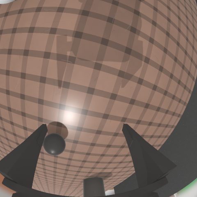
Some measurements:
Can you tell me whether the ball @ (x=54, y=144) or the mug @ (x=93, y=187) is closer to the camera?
The ball
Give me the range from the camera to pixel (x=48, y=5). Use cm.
Approx. 7.2 cm
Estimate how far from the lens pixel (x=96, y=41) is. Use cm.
Approx. 10.5 cm
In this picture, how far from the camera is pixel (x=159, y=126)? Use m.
Approx. 0.185 m
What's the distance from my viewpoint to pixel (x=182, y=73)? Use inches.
Approx. 5.6 in
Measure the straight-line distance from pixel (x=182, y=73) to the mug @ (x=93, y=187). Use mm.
Approx. 384 mm
